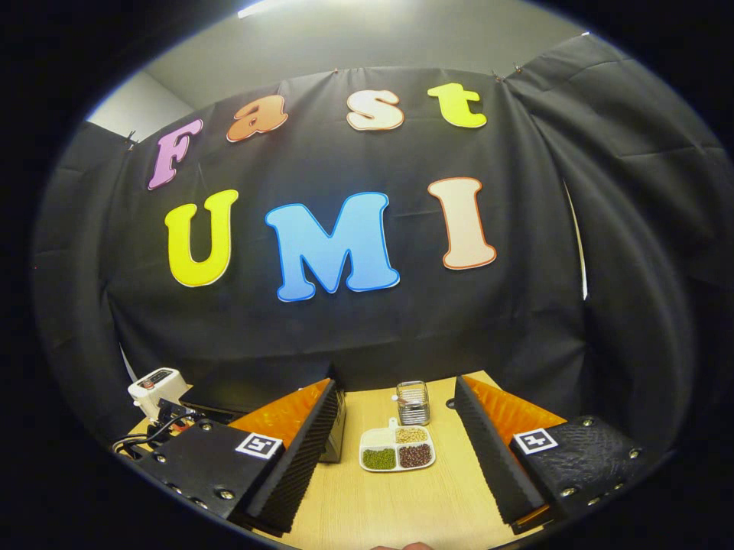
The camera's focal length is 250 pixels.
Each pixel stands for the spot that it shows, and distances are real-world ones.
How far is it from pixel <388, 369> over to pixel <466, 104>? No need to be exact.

103 centimeters.

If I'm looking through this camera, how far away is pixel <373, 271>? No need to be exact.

63 centimeters.

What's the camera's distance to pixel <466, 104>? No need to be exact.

59 centimeters.

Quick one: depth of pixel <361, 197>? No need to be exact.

61 centimeters.

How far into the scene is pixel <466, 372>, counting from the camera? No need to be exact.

68 centimeters.

